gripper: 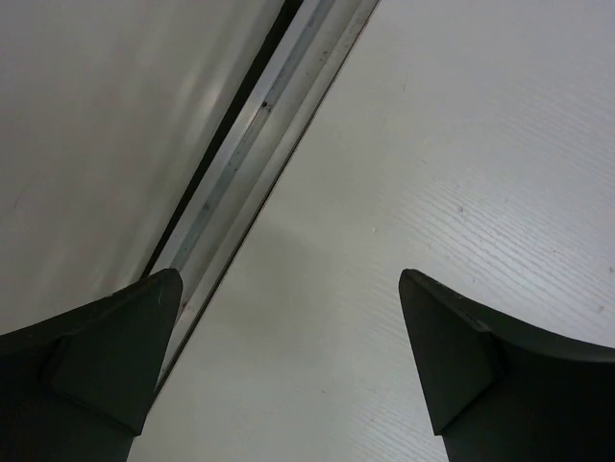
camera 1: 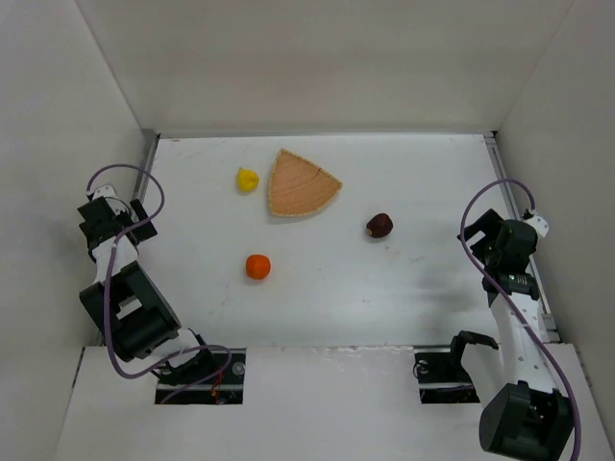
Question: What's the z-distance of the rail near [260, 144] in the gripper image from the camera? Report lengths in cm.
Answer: 22.4 cm

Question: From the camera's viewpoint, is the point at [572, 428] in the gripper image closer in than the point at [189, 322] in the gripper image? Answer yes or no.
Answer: yes

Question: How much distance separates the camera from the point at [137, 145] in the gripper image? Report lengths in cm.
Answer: 21.7 cm

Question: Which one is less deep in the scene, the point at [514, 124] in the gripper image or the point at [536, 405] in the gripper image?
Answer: the point at [536, 405] in the gripper image

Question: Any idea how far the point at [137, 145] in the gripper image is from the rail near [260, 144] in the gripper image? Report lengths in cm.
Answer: 7.1 cm

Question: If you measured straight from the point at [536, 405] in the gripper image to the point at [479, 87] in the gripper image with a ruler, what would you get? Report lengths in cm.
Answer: 20.2 cm

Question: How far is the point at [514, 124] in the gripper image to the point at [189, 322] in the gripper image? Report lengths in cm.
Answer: 22.7 cm

